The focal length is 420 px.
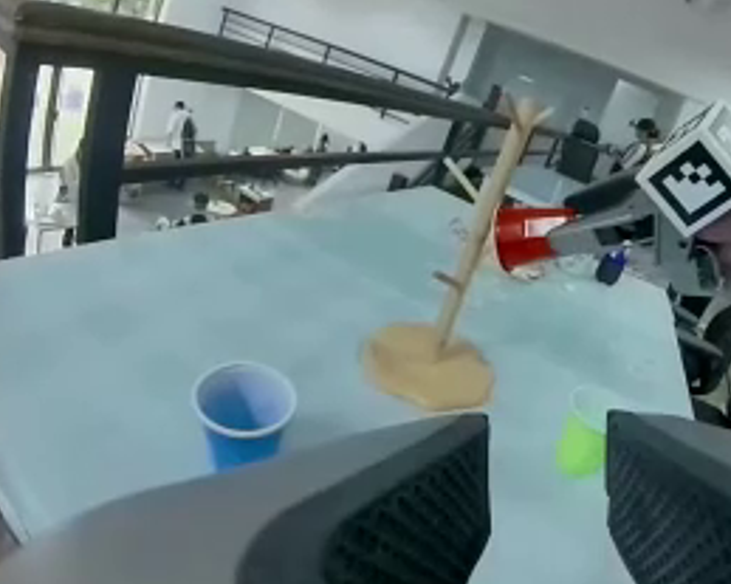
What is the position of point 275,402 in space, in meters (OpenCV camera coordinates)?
(-0.073, 0.087, 0.364)

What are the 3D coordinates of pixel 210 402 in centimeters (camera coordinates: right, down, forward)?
(-11.9, 8.3, 34.7)

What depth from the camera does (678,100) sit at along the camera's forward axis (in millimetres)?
4101

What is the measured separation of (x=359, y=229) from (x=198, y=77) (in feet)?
1.337

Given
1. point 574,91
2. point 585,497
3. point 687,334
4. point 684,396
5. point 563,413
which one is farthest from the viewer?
point 574,91

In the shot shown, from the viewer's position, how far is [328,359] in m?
0.526

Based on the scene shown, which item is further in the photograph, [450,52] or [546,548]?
[450,52]

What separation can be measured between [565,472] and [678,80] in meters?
5.863

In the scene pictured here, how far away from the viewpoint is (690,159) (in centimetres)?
22.7

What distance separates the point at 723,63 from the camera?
3541mm

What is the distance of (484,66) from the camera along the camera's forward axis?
553.8 cm

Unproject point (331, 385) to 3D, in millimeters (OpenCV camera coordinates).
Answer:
(-38, 99, 489)

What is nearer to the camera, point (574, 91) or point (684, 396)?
point (684, 396)

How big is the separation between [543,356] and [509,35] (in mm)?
6100

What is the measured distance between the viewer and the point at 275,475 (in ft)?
0.301

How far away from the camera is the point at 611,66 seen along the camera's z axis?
4.441m

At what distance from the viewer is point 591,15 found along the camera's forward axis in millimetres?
4380

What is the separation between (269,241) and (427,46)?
613.5 centimetres

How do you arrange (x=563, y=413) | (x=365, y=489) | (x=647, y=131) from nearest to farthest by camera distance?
(x=365, y=489) → (x=563, y=413) → (x=647, y=131)

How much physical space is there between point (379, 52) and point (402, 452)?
22.912 ft

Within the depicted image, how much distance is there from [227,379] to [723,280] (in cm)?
42.3

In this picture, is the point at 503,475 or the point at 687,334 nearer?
the point at 503,475

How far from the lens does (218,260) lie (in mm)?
648
